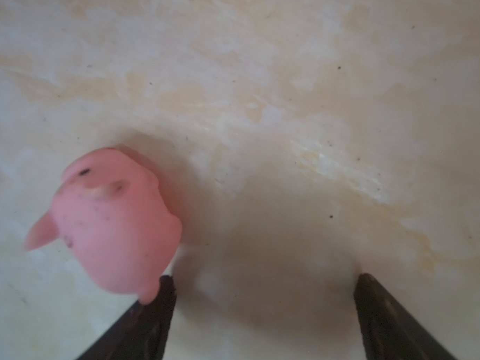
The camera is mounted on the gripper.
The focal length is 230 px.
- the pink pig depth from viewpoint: 73 mm
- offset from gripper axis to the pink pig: 46 mm to the left / 37 mm up
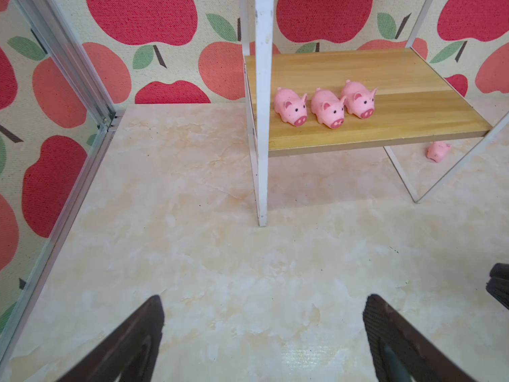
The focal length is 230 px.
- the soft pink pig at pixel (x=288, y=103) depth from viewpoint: 253 mm
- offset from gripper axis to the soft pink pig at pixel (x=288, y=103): 30 mm to the right / 41 mm up
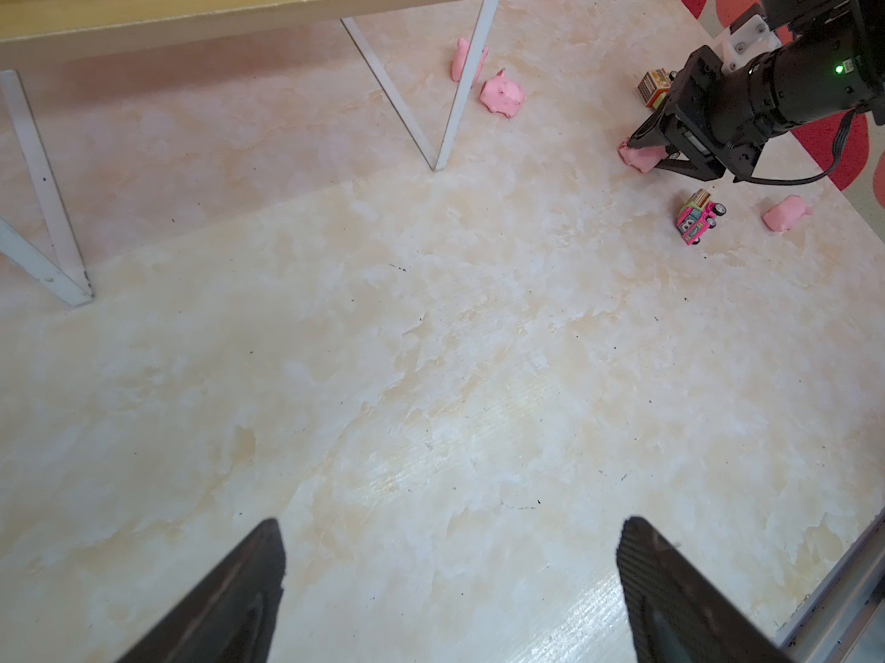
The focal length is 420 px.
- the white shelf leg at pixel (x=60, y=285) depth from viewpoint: 249 mm
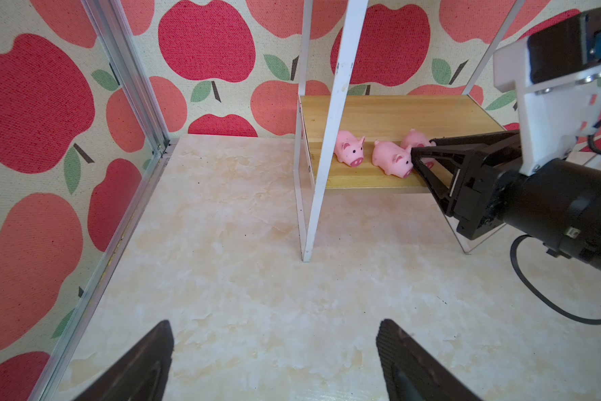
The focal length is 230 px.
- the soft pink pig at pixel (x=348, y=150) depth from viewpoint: 268 mm
